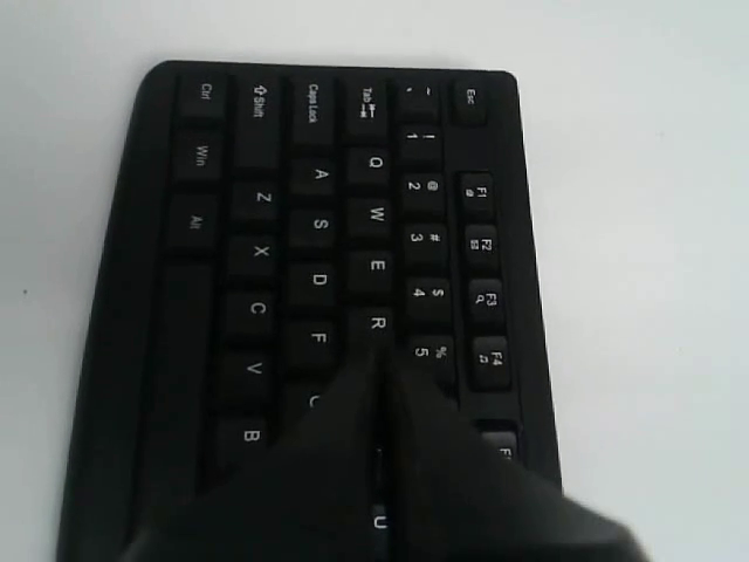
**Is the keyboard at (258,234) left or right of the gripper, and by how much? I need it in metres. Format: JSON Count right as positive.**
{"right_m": -0.038}

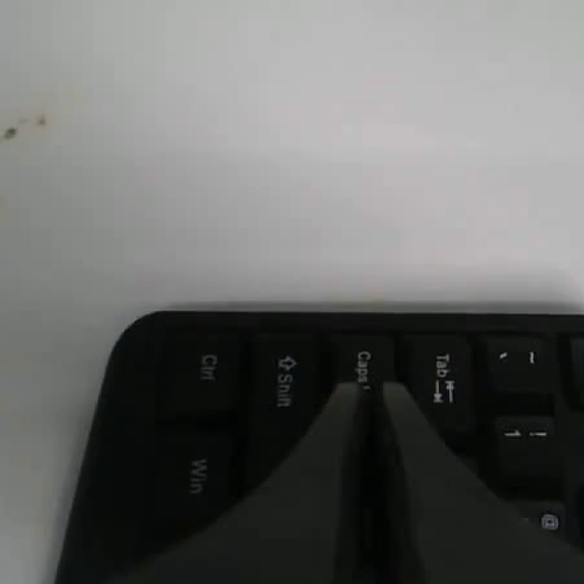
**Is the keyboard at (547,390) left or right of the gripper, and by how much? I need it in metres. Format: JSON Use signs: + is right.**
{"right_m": 0.043}

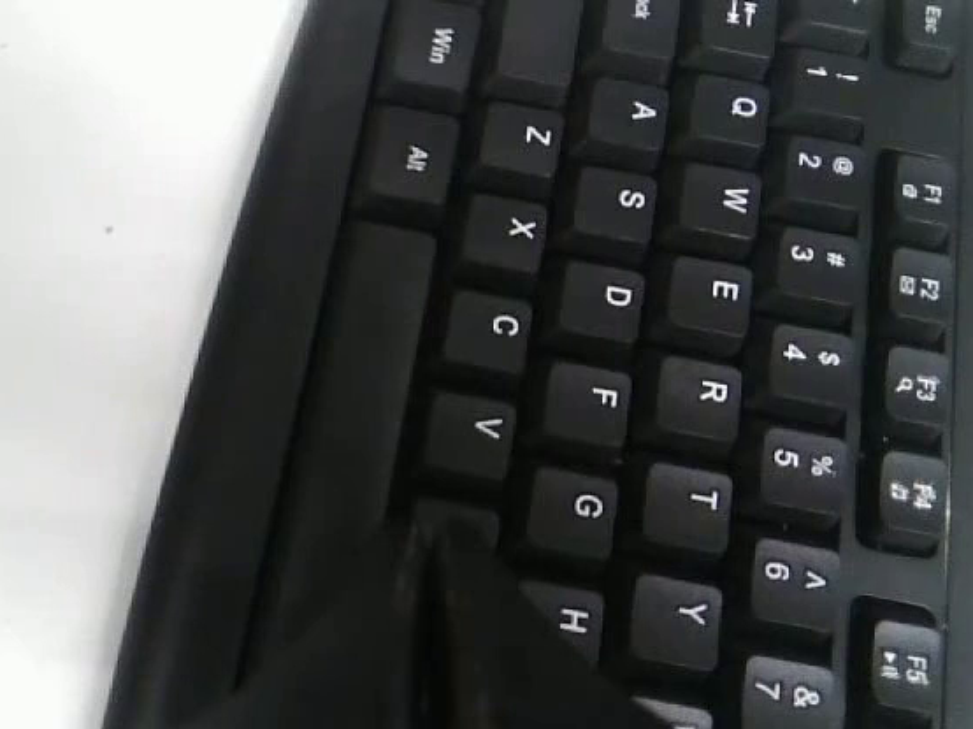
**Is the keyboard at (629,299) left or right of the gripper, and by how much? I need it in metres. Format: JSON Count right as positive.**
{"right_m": 0.036}

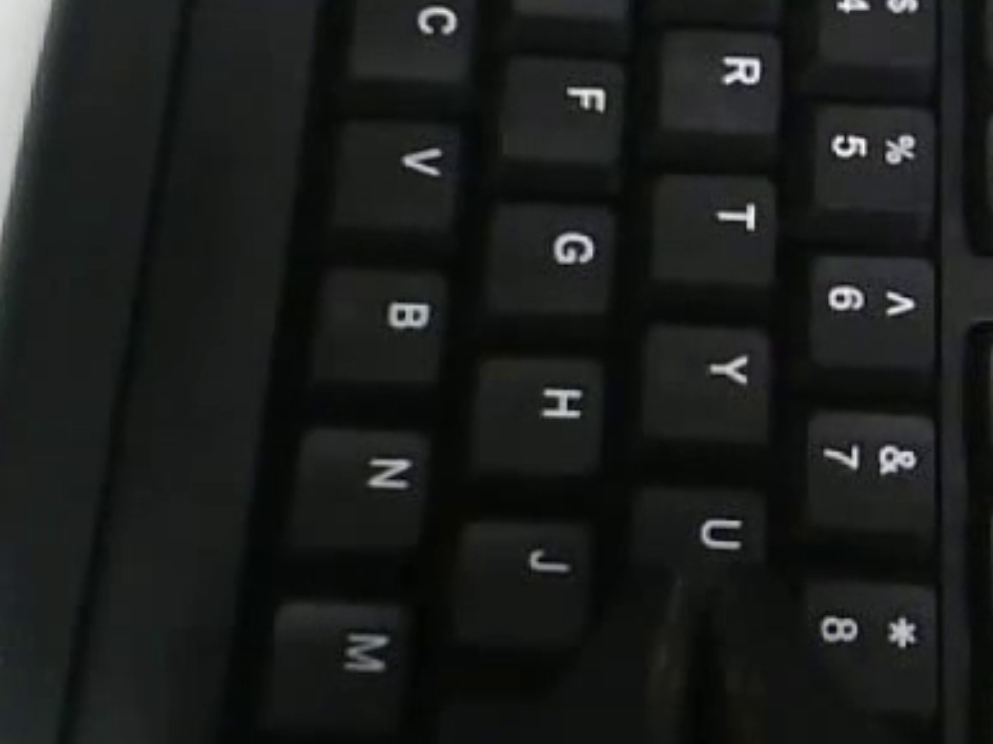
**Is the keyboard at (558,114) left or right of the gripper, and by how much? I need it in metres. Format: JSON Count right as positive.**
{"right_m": -0.016}

